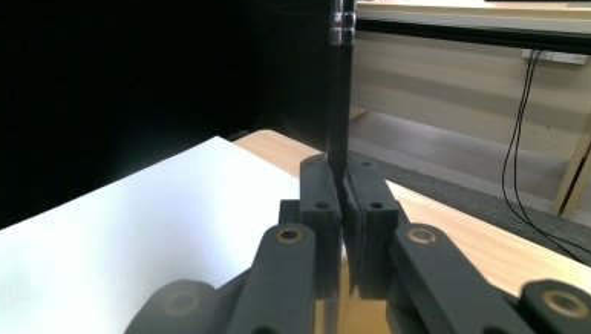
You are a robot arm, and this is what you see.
Prompt: Determine the distance from the surface at (111, 275) to the surface at (555, 181).
a. 2967 millimetres
b. 917 millimetres
c. 1650 millimetres
d. 510 millimetres
Response: c

Prompt: Determine the distance from the surface at (287, 77) to the surface at (201, 37).
a. 606 millimetres
b. 287 millimetres
Response: b

Prompt: Determine the distance from the surface at (450, 5) to the surface at (372, 129).
a. 394 millimetres
b. 182 millimetres
c. 856 millimetres
Response: c

Prompt: Say the depth of the surface at (372, 129).
a. 1915 millimetres
b. 982 millimetres
c. 503 millimetres
Response: a

Prompt: Say the depth of the surface at (111, 275).
a. 172 millimetres
b. 676 millimetres
c. 341 millimetres
d. 1340 millimetres
Response: c

Prompt: How far does the surface at (395, 58) lie from the point of view of this shot?
a. 2554 millimetres
b. 1416 millimetres
c. 785 millimetres
Response: b

Prompt: Of the two, the surface at (201, 37) and the surface at (555, 181), which one is farther back?
a. the surface at (555, 181)
b. the surface at (201, 37)
Response: a

Prompt: depth of the surface at (287, 77)
a. 2298 millimetres
b. 1054 millimetres
c. 5011 millimetres
d. 10923 millimetres
Response: b

